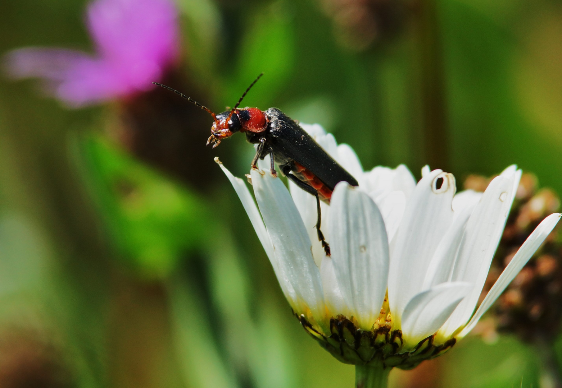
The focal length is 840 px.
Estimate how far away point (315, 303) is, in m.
0.053
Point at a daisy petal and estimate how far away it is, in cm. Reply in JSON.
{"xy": [480, 245], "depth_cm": 5.2}
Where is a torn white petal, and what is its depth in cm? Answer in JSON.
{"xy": [289, 241], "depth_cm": 5.2}
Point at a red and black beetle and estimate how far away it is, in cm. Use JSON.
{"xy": [281, 148], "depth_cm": 6.7}
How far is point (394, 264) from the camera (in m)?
0.052
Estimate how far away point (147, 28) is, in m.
0.095
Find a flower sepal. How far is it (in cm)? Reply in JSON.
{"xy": [374, 344], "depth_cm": 5.3}
